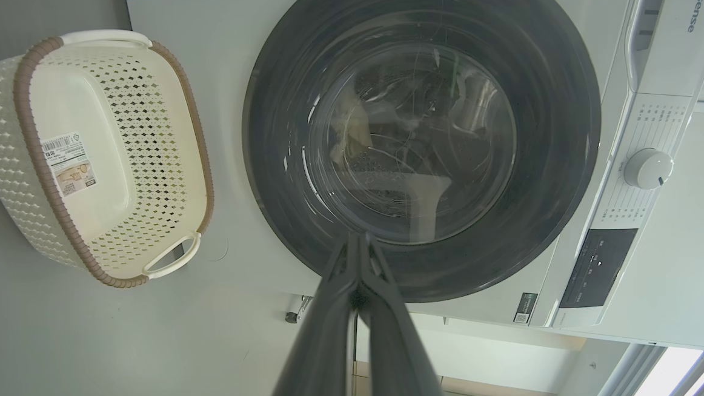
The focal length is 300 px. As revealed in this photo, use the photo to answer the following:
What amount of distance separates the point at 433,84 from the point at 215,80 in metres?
0.319

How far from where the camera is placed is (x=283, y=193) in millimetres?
458

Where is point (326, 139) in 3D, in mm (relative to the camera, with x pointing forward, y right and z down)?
(471, -40, -93)

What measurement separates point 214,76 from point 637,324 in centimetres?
76.6

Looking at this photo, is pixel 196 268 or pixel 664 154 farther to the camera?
pixel 196 268

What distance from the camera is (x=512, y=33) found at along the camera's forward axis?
13.02 inches

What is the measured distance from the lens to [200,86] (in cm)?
44.7

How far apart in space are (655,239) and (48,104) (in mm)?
840

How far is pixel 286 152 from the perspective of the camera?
0.442 metres

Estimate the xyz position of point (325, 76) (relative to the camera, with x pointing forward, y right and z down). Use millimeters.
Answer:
(416, -38, -171)

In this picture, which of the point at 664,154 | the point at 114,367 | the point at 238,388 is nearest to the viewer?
the point at 664,154

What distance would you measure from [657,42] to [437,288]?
1.333 ft

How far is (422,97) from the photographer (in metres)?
0.421

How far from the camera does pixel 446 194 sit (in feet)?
1.510

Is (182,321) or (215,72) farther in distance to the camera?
(182,321)

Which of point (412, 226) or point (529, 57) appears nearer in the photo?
point (529, 57)

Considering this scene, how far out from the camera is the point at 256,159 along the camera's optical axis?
436 millimetres

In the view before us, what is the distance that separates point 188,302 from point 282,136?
19.85 inches

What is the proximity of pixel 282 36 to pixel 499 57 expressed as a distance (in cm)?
27.3

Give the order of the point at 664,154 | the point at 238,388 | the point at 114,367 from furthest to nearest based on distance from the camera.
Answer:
the point at 238,388
the point at 114,367
the point at 664,154

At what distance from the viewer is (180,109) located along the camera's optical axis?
0.431m

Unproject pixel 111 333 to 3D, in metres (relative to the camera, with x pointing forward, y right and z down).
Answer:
(0.491, -0.411, 0.232)

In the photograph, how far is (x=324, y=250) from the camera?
483 millimetres
